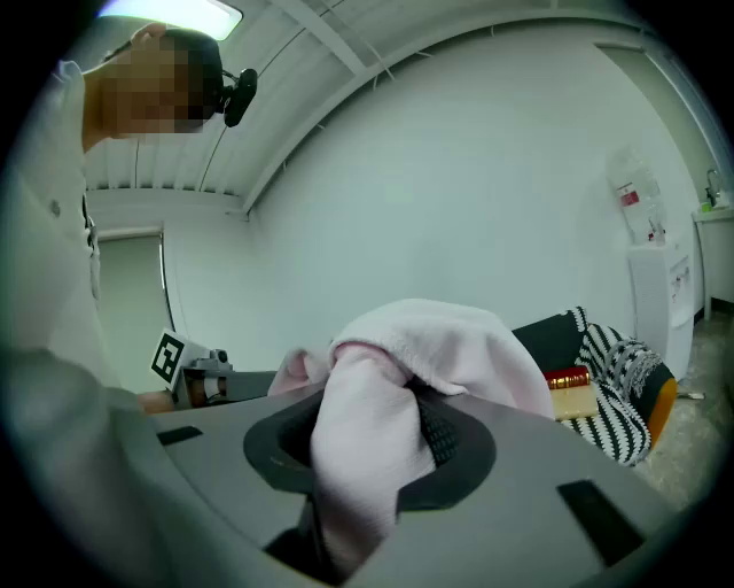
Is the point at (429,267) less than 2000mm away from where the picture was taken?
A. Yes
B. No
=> A
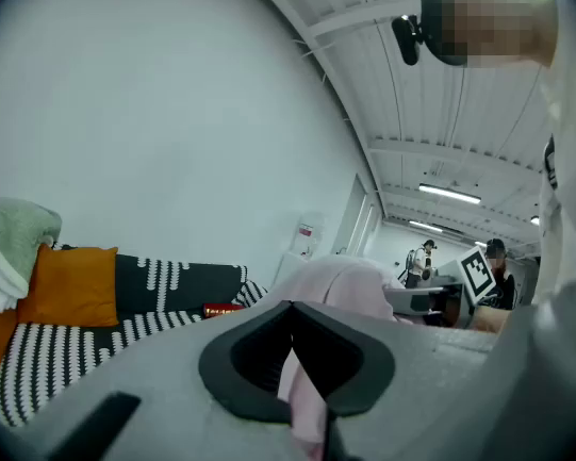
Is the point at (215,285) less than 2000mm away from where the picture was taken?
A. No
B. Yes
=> B
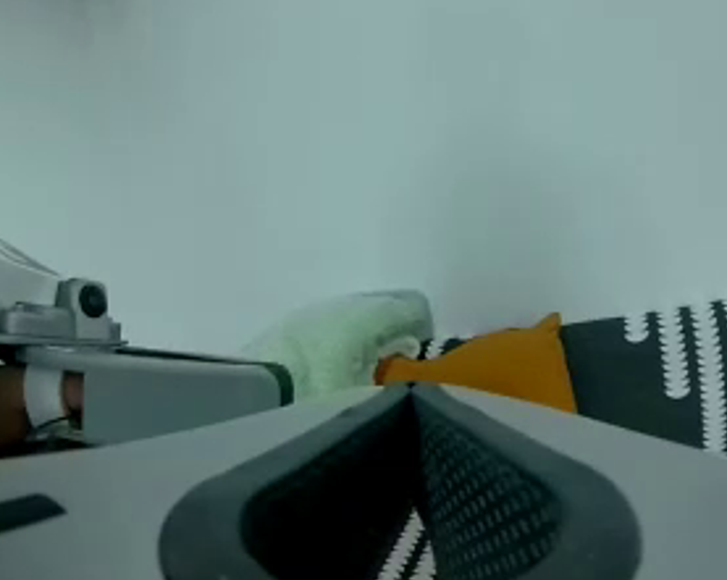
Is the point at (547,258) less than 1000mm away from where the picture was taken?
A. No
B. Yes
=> B
